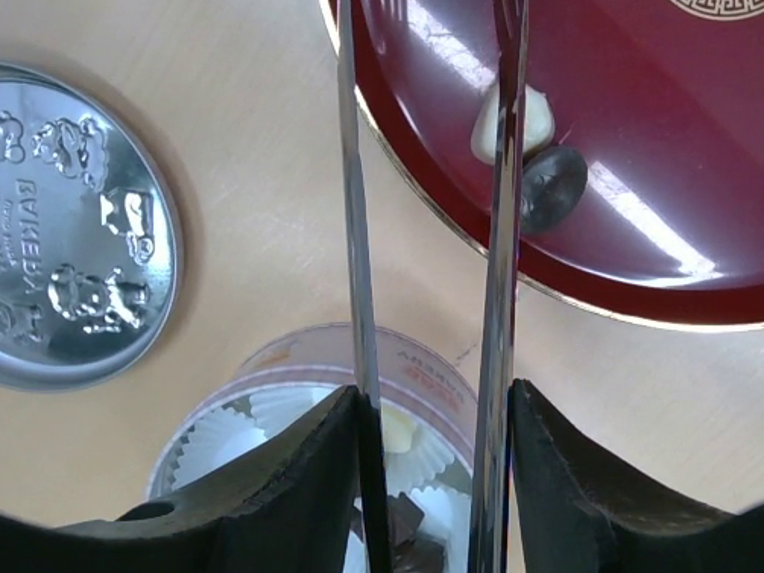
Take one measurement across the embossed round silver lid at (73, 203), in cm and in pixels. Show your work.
Actual size ≈ 13.0 cm
Endpoints: (73, 90), (73, 386)
Size in the image = 386 − 90 = 296 px
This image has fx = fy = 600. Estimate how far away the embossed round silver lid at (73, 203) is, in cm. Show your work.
Depth = focal length × actual size / size in the image = 600 × 13.0 / 296 = 26.4 cm
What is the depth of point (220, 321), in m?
0.268
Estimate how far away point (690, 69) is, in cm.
23.0
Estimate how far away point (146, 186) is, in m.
0.248
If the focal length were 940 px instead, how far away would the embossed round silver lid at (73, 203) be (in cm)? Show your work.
Depth = focal length × actual size / size in the image = 940 × 13.0 / 296 = 41.3 cm
